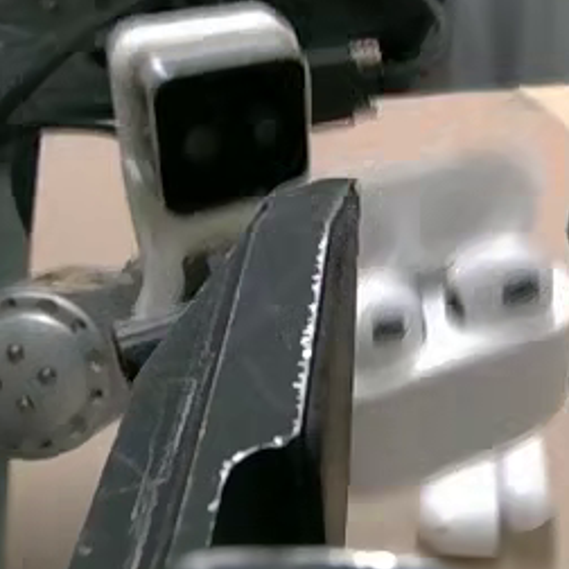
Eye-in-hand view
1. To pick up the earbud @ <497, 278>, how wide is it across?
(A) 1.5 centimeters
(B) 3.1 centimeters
A
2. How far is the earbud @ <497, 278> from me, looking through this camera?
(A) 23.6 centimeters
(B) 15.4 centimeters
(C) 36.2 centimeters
B
